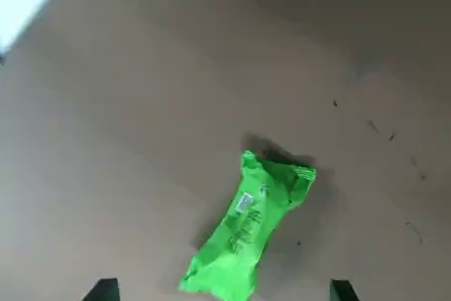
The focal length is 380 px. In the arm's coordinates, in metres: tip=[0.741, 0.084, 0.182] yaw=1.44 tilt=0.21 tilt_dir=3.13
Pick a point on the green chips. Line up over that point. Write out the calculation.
Green chips: pixel (247, 229)
Going straight down, the gripper lands at: (242, 242)
Error right in the picture ≈ 0.004 m
Error up in the picture ≈ 0.010 m
Picture right, in the arm's axes = (cos(yaw), sin(yaw)) = (cos(1.44), sin(1.44)) = (0.130, 0.991)
Picture up, in the arm's axes = (-sin(yaw), cos(yaw)) = (-0.991, 0.130)
Move = error right * picture right + error up * picture up = 0.004 * (0.130, 0.991) + 0.010 * (-0.991, 0.130) = (-0.009, 0.005) m
New position = tip + move = (0.741, 0.084) + (-0.009, 0.005) = (0.732, 0.089) m
Length of the move = sqrt((-0.009)^2 + 0.005^2) = 0.010 m
Lined up to begin with (within 0.02 m)? 0.010 < 0.02, so yes
